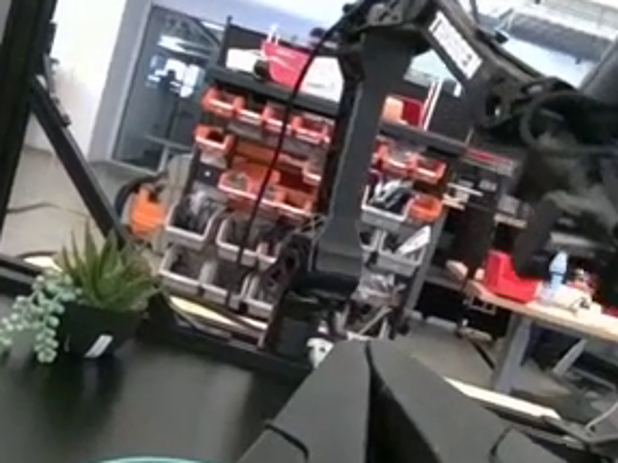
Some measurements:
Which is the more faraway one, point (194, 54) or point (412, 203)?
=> point (194, 54)
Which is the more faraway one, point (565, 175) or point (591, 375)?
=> point (591, 375)
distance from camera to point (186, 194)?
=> approx. 2.57 m
